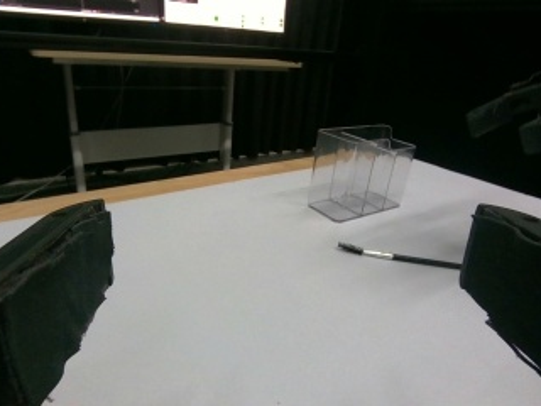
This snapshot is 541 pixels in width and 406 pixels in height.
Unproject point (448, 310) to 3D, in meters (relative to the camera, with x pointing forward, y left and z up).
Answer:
(0.317, -0.150, -0.091)

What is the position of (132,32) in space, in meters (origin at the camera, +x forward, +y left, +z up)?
(1.658, 0.641, 0.790)

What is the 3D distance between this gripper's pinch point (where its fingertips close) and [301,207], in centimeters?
37.1

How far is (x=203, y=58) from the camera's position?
124.1 cm

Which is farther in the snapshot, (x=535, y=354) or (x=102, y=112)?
(x=102, y=112)

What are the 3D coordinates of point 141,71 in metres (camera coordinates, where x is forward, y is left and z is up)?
(1.865, 0.675, 0.683)

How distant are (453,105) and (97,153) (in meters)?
1.489

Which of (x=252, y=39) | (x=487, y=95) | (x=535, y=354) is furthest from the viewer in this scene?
(x=252, y=39)

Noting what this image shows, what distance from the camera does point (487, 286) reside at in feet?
0.278

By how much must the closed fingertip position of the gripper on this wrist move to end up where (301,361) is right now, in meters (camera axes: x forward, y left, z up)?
(0.133, -0.016, -0.099)

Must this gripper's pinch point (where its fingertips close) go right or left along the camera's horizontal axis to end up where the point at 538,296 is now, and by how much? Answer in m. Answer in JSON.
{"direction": "right", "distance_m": 0.047}

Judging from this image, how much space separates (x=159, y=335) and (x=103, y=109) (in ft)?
6.085

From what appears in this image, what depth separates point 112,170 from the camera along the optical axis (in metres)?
2.138

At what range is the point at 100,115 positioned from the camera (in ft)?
6.020

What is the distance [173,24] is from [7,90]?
0.865 metres

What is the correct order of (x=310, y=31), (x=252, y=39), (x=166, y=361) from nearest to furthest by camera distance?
(x=166, y=361) < (x=252, y=39) < (x=310, y=31)

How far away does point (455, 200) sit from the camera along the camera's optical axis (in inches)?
22.16

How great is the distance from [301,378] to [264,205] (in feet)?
0.869

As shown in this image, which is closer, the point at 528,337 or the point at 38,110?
the point at 528,337

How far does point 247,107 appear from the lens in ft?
8.219

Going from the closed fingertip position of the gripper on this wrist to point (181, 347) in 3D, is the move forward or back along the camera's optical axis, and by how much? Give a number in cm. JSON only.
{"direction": "forward", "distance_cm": 13.1}

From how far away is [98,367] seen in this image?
0.725ft

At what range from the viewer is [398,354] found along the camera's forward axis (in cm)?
26.3

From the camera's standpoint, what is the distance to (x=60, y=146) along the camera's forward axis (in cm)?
193.2

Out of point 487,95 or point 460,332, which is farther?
point 487,95

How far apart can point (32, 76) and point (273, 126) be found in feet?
5.028

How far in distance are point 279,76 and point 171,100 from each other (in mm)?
865
